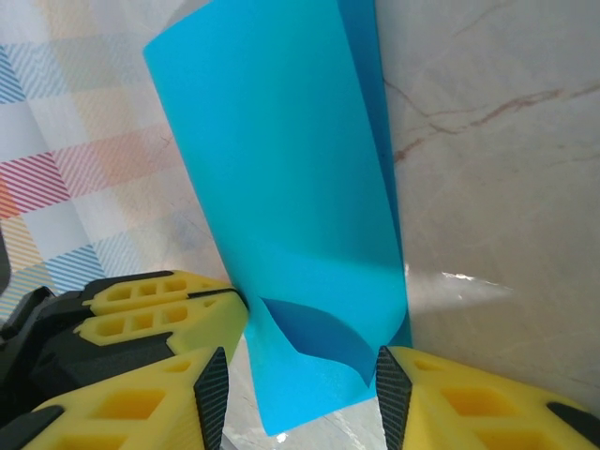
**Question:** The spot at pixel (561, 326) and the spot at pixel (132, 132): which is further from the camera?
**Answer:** The spot at pixel (132, 132).

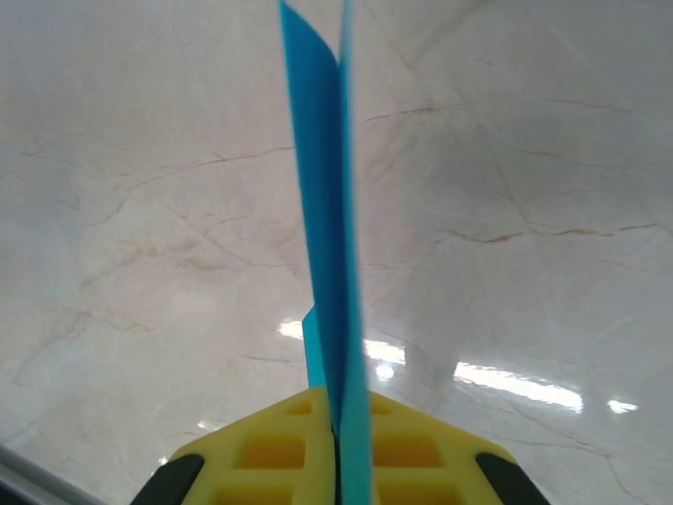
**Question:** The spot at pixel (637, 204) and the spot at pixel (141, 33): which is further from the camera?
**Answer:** The spot at pixel (141, 33).

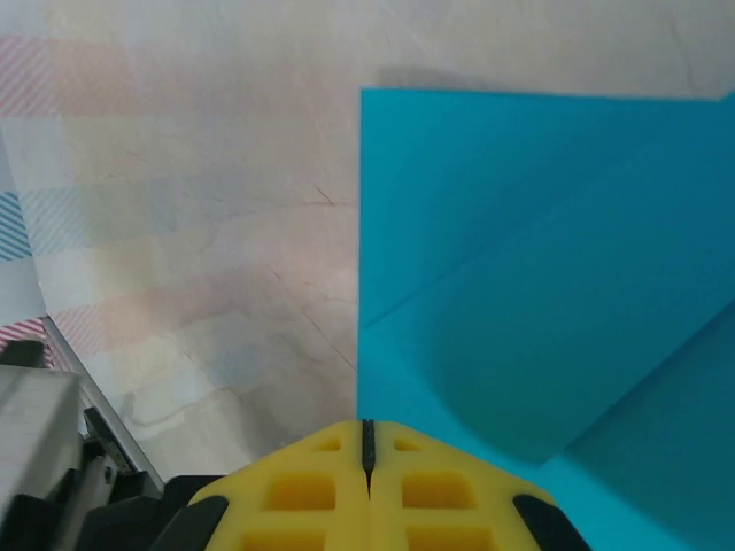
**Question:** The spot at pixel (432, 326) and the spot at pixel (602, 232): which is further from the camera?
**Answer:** The spot at pixel (432, 326).

